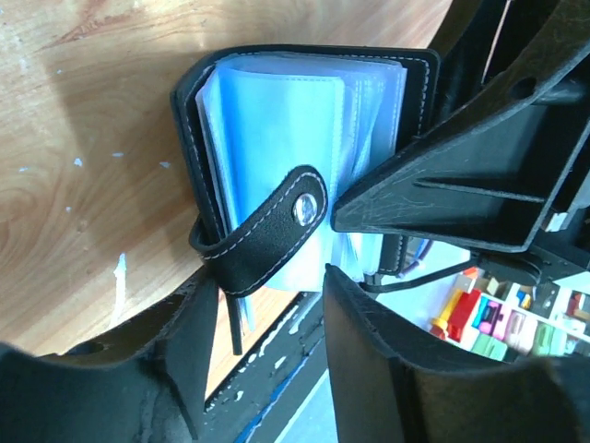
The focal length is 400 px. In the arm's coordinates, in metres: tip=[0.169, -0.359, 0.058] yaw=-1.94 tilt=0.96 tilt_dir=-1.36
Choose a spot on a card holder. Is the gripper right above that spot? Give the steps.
Card holder: pixel (243, 254)
Going straight down, the gripper lands at: (185, 233)
Gap right in the image: about -0.019 m (measured in the arm's xy plane; from this camera angle, the point appears right of the landing spot)
Gap up in the image: about 0.017 m (measured in the arm's xy plane; from this camera angle, the point appears below the landing spot)
Image right, in the arm's axes = (cos(yaw), sin(yaw)) = (cos(-1.94), sin(-1.94)) = (-0.361, -0.933)
Image up, in the arm's axes = (-sin(yaw), cos(yaw)) = (0.933, -0.361)
Move = gap right * image right + gap up * image up = -0.019 * (-0.361, -0.933) + 0.017 * (0.933, -0.361) = (0.023, 0.012) m
New position = tip + move = (0.169, -0.359) + (0.023, 0.012) = (0.192, -0.347) m
Length of the move = sqrt(0.023^2 + 0.012^2) = 0.026 m
Lined up (within 0.02 m)? 0.026 >= 0.02, so no
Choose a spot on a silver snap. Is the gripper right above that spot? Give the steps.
Silver snap: pixel (306, 208)
Going straight down, the gripper lands at: (185, 233)
Gap right in the image: about 0.005 m
Gap up in the image: about 0.027 m
Image right, in the arm's axes = (cos(yaw), sin(yaw)) = (cos(-1.94), sin(-1.94)) = (-0.361, -0.933)
Image up, in the arm's axes = (-sin(yaw), cos(yaw)) = (0.933, -0.361)
Move = gap right * image right + gap up * image up = 0.005 * (-0.361, -0.933) + 0.027 * (0.933, -0.361) = (0.023, -0.014) m
New position = tip + move = (0.169, -0.359) + (0.023, -0.014) = (0.192, -0.373) m
Length of the move = sqrt(0.023^2 + (-0.014)^2) = 0.027 m
Lined up (within 0.02 m)? 0.027 >= 0.02, so no
